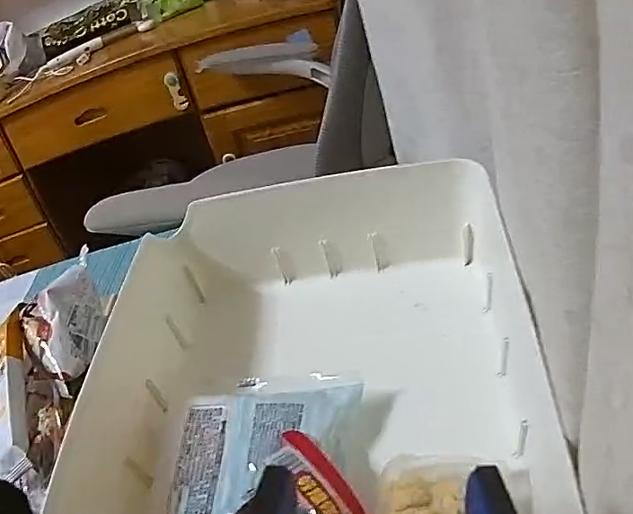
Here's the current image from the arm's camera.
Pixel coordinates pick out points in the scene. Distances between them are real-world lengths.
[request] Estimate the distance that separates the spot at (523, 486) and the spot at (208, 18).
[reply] 1.179 m.
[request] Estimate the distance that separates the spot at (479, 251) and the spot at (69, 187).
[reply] 1.338 m.
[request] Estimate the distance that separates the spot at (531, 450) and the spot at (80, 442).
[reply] 0.236 m.
